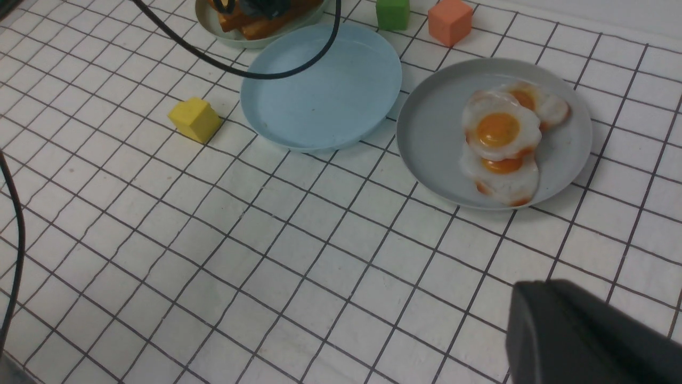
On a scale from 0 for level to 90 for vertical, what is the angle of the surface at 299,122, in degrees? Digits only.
0

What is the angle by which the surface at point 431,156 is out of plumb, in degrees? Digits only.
89

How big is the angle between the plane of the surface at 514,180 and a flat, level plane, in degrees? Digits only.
5

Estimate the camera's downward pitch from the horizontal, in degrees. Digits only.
58

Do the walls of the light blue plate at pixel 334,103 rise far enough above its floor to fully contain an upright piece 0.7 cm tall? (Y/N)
Y

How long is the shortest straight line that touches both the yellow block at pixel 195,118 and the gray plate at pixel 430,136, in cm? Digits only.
20.9

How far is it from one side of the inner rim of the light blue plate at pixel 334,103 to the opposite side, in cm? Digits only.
16.8

